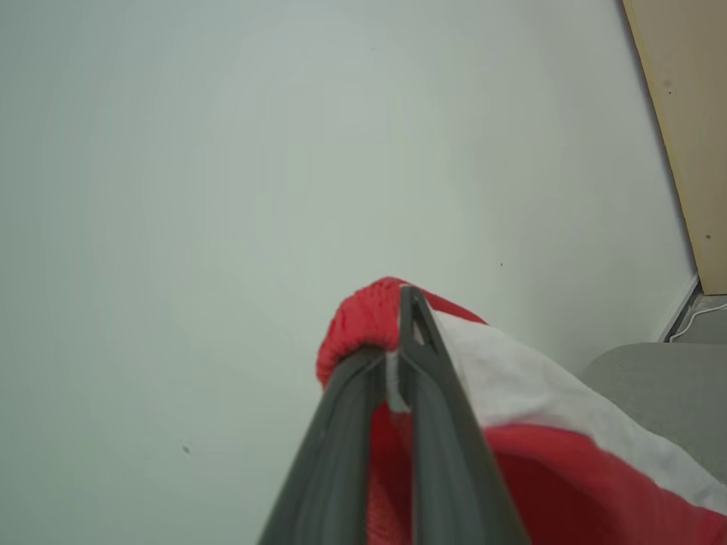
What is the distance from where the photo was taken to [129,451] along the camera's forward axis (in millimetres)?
363

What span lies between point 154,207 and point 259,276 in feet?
0.430

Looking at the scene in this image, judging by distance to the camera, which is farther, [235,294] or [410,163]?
[410,163]

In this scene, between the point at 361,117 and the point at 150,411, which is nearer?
the point at 150,411

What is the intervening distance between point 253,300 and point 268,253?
6.0 centimetres

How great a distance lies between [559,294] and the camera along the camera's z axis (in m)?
0.705

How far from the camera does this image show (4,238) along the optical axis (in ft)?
1.096

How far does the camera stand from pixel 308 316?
18.43 inches

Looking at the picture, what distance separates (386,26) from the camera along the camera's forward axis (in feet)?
1.894

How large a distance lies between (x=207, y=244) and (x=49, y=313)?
153 mm

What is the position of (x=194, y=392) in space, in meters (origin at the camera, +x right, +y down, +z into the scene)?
(-0.177, 0.125, 0.396)

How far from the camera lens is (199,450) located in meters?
0.391

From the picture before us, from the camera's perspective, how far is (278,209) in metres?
0.465

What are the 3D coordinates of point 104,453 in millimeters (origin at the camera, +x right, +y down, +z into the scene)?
(-242, 169, 353)

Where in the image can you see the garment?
[507, 378]

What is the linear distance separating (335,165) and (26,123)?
0.322m

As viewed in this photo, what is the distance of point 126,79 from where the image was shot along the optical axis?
39.4 cm

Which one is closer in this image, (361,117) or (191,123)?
(191,123)
